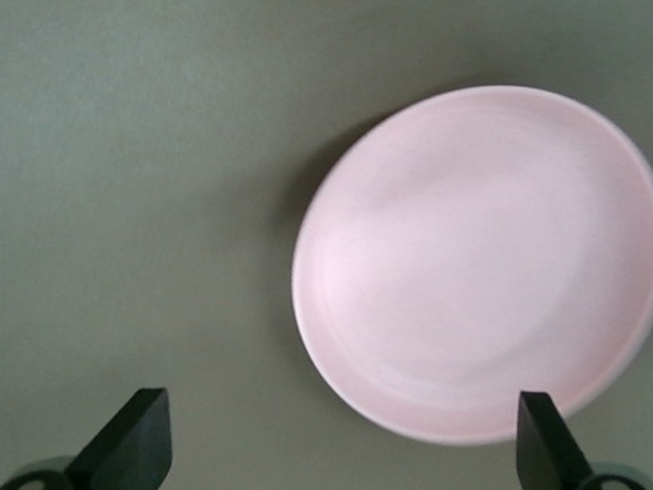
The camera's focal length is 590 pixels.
* **sensor-to-plate @ [481, 263] distance:** 32 cm
* **range to point [571, 81]:** 29 cm
* **point [557, 258] depth from viewpoint:** 32 cm
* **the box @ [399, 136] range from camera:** not in this picture
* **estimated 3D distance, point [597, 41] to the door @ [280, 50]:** no door visible
